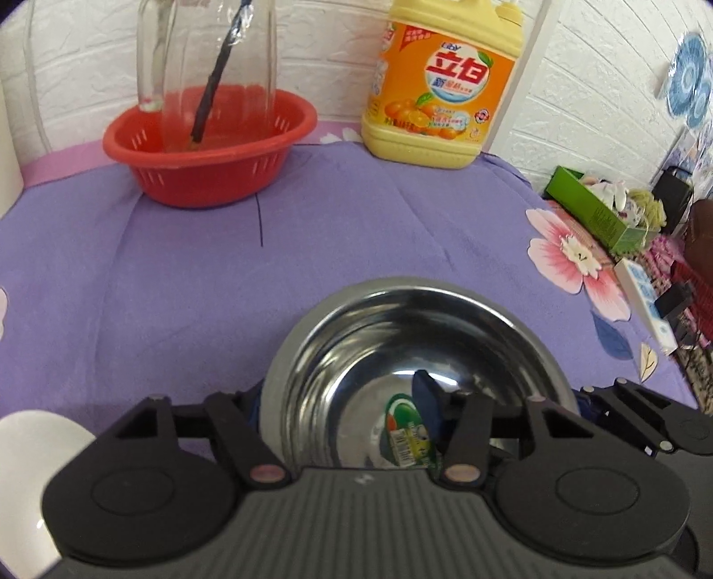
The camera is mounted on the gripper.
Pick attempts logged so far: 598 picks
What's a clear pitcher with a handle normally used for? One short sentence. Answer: It's used for holding and pouring drinks.
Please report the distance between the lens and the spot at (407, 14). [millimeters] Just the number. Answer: 225
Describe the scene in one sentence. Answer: A black gripper is in front of a shiny metal bowl on a purple floral tablecloth, with a red basket holding a clear pitcher, a yellow jug with an orange label and a green box further back.
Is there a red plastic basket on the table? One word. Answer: Yes
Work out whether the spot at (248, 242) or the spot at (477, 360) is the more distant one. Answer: spot at (248, 242)
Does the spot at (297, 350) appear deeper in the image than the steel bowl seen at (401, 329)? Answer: No.
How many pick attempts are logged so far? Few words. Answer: 598 picks
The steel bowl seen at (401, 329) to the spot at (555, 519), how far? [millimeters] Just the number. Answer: 132
